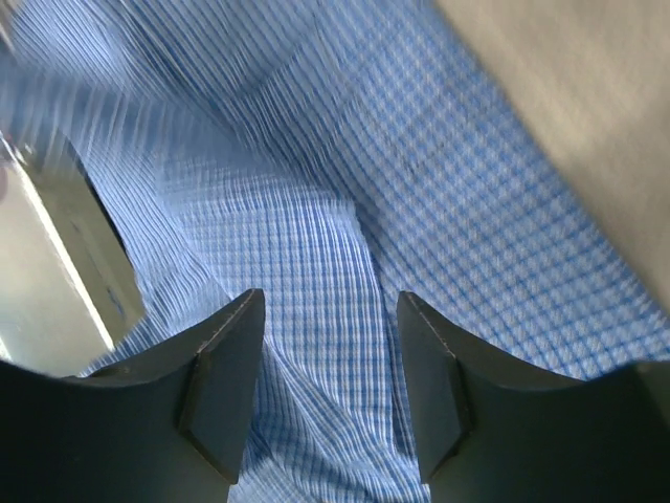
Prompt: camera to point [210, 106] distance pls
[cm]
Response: 29.8 cm.

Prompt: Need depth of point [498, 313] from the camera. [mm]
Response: 228 mm.

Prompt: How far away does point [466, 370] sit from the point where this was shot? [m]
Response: 0.077 m.

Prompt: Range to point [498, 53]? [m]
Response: 0.204 m.

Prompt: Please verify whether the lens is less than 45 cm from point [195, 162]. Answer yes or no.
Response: Yes.

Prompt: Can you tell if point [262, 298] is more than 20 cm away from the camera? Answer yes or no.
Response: No.

